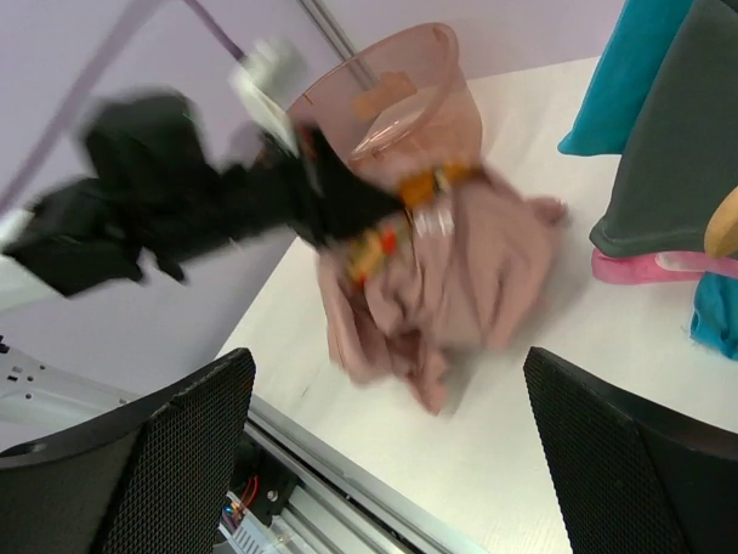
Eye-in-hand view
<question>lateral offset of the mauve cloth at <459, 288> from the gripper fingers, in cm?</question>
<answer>6.5 centimetres right.</answer>
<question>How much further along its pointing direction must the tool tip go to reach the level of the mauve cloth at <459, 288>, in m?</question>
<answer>Approx. 0.210 metres.</answer>
